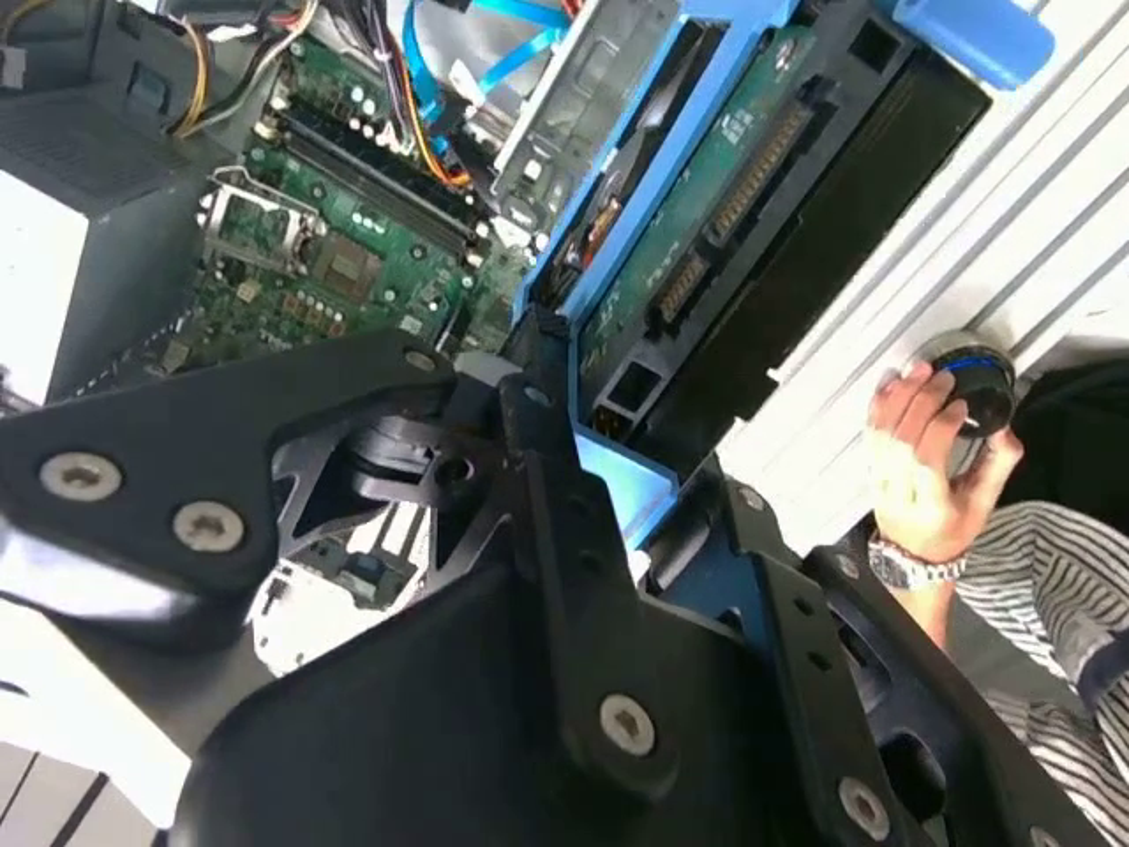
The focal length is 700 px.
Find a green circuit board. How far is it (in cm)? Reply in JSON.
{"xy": [657, 260], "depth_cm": 12.9}
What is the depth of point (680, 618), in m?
0.090
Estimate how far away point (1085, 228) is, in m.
0.451
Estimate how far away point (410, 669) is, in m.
0.067
